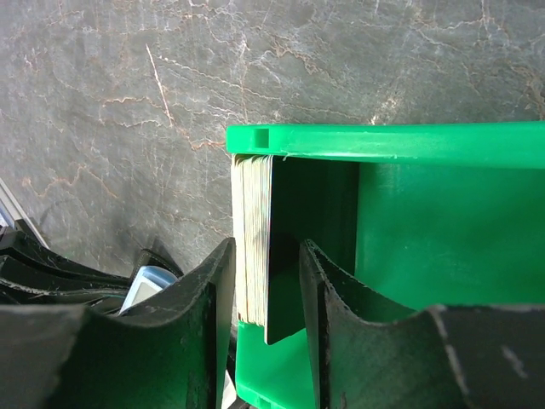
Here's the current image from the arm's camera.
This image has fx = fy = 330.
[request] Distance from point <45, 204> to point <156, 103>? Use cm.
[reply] 29.2
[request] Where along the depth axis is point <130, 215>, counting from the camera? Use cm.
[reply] 32.6
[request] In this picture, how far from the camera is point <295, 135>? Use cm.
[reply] 11.1
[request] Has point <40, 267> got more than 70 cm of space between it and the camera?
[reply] No
